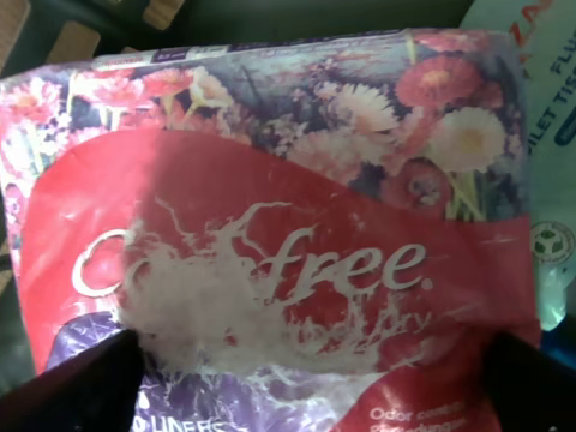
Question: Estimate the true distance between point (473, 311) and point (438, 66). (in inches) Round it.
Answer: 2

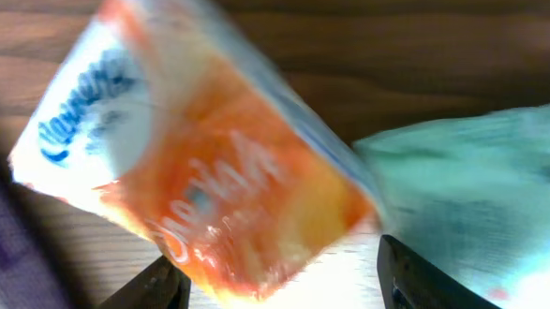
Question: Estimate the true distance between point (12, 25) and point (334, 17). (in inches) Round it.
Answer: 3

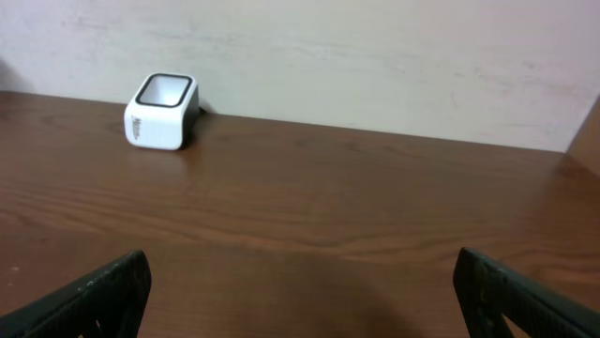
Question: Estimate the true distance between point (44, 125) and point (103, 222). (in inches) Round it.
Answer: 12

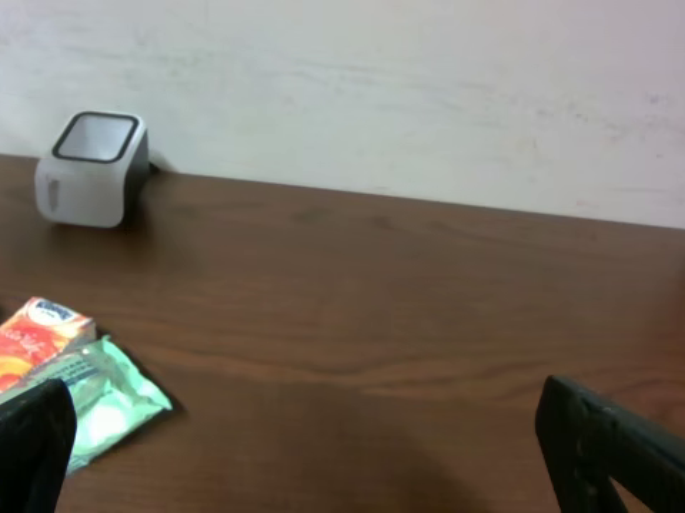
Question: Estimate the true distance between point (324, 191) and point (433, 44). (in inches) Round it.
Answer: 8

